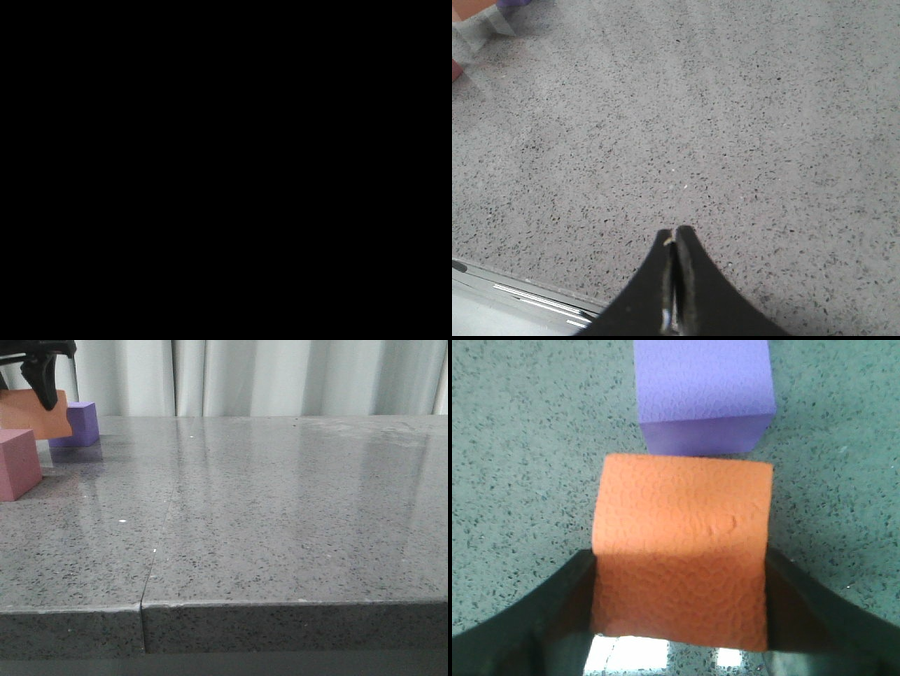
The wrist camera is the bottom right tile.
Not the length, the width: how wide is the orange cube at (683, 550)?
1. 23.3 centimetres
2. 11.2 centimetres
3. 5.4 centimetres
3
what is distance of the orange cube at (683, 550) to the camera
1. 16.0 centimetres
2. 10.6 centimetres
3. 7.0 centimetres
2
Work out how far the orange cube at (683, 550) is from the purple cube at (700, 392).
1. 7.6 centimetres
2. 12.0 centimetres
1
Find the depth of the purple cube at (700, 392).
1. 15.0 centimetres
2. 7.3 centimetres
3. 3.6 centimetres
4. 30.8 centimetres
1
